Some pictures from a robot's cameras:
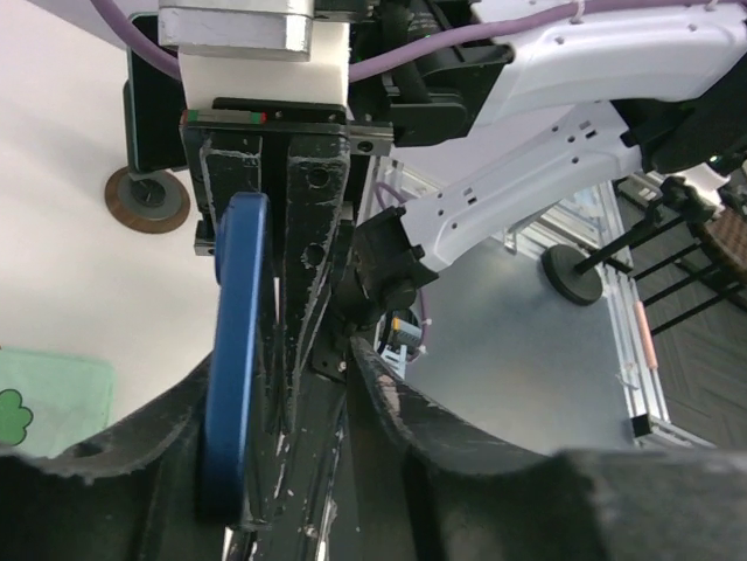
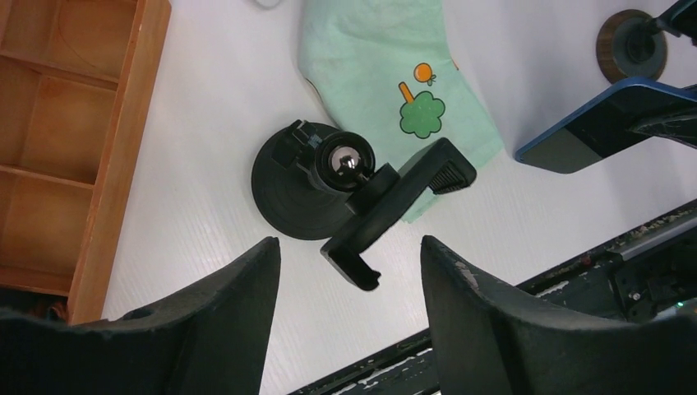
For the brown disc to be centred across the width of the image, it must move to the left.
